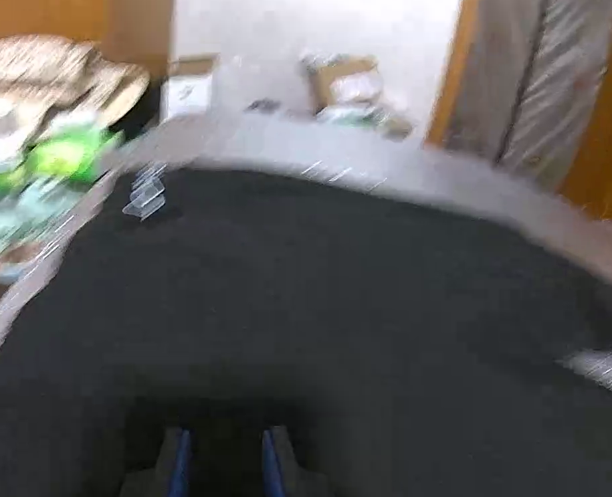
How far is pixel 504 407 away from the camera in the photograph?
0.582 feet

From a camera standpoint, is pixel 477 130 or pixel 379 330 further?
pixel 477 130

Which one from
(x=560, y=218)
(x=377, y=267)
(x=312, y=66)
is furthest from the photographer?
(x=312, y=66)

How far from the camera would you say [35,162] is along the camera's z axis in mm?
579

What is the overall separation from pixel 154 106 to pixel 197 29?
2.292ft

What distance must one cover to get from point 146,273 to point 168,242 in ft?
0.103

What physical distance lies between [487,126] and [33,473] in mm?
1945

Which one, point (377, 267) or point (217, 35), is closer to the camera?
point (377, 267)

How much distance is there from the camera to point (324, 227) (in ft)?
0.914

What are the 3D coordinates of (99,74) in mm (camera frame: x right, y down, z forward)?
(-360, -345, 654)

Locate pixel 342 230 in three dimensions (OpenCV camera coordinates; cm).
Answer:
(2.5, -1.3, 28.2)

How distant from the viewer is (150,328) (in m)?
0.177

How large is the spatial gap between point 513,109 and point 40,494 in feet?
6.536

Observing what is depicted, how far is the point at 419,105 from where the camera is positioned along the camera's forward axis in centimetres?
141.0

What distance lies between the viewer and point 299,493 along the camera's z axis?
0.259 feet

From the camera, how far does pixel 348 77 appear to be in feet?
4.115

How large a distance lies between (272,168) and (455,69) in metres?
1.249

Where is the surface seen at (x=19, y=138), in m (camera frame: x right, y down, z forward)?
(-0.443, -0.203, 0.533)

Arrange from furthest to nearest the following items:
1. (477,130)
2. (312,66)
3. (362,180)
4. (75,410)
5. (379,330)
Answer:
(477,130)
(312,66)
(362,180)
(379,330)
(75,410)

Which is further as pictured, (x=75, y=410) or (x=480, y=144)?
(x=480, y=144)

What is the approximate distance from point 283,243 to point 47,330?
14.5 cm

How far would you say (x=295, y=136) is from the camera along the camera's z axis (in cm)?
49.0

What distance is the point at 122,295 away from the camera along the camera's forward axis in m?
0.191
